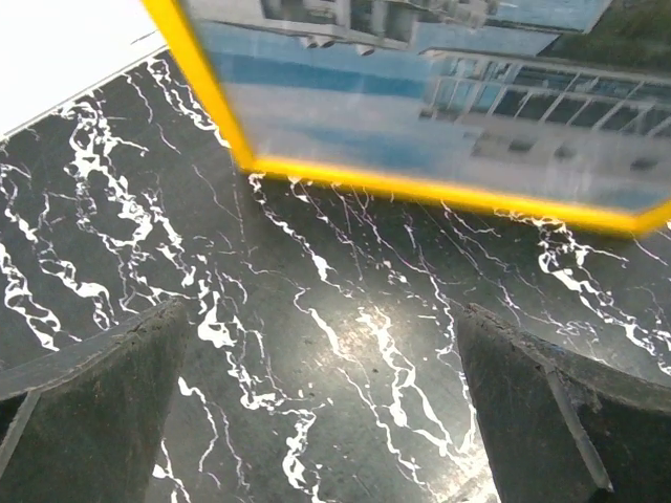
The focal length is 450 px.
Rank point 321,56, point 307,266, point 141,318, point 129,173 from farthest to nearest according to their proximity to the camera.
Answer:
1. point 129,173
2. point 307,266
3. point 321,56
4. point 141,318

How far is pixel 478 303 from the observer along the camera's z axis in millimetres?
452

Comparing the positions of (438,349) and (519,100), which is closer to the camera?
(519,100)

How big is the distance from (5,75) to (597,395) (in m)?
0.659

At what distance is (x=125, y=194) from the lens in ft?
1.640

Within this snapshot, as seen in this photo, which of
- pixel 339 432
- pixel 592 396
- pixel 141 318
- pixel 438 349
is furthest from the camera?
pixel 438 349

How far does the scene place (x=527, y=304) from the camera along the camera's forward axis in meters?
0.452

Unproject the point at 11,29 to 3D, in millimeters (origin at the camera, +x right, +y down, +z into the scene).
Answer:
(-379, -259, 520)

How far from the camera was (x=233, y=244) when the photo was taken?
47.7 cm

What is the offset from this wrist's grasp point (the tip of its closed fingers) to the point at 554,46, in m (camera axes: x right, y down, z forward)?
(0.133, -0.139, 0.117)

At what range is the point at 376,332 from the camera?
443mm

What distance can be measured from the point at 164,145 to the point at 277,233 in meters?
0.177

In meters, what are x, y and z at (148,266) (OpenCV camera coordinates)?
(-0.195, 0.016, 0.469)

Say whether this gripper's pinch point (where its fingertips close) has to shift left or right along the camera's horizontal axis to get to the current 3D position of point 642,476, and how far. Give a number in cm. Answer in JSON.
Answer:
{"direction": "right", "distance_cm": 4.8}

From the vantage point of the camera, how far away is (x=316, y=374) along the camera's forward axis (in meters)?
0.429

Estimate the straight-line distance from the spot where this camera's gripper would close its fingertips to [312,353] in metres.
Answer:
0.298

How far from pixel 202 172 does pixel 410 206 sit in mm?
235

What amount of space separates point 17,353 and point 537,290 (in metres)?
0.521

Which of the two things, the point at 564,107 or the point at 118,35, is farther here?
the point at 118,35

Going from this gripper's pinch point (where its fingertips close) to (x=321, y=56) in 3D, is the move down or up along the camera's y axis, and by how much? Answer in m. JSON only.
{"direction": "up", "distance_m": 0.153}

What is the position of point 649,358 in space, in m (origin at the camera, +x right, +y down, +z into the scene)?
(0.299, 0.103, 0.431)

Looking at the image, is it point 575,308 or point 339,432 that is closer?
point 339,432

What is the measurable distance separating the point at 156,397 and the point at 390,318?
342mm

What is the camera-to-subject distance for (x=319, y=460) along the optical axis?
0.402 m

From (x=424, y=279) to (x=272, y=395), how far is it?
0.616 feet

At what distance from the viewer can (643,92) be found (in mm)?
288

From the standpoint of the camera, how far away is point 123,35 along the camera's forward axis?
562 mm
